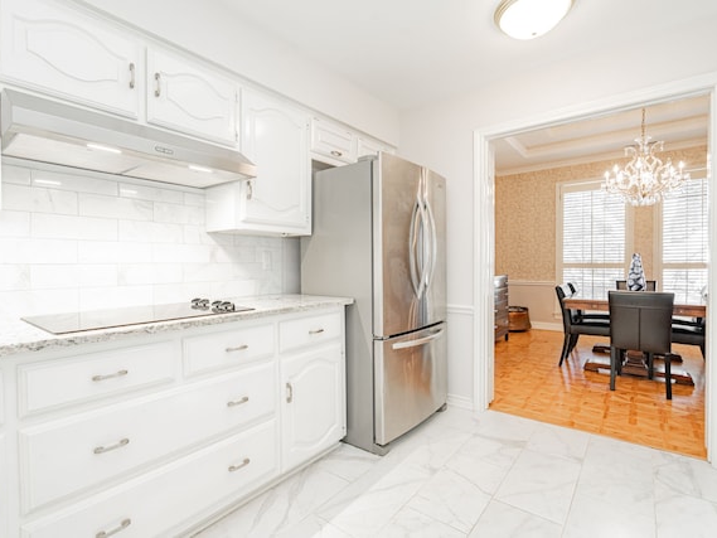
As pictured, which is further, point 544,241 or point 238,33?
point 544,241

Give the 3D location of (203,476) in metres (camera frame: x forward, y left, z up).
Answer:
(1.59, 0.65, -0.86)

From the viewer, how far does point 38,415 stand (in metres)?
1.17

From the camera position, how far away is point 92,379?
1277 mm

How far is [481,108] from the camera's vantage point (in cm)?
298

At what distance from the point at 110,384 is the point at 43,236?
805mm

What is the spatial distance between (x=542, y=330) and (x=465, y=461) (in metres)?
4.58

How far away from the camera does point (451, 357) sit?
123 inches

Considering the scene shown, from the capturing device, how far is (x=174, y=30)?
1.82 m

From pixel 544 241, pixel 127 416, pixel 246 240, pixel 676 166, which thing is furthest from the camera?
pixel 544 241

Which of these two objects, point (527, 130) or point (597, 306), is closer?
point (527, 130)

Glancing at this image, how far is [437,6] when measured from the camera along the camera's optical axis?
2074mm

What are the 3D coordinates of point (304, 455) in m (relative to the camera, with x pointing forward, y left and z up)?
(2.07, 0.29, -1.00)

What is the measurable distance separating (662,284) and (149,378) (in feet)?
20.3

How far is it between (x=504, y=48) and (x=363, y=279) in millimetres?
1714

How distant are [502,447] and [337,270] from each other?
149 cm

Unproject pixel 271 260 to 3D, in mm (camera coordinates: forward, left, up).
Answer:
(2648, 601, 60)

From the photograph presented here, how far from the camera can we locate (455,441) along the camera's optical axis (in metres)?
2.48

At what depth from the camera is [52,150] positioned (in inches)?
57.3

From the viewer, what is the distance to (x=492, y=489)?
1950 mm

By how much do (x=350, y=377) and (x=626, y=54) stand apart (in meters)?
2.62

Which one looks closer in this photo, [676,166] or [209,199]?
[209,199]

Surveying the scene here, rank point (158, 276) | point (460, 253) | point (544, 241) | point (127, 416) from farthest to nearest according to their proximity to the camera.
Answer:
point (544, 241), point (460, 253), point (158, 276), point (127, 416)
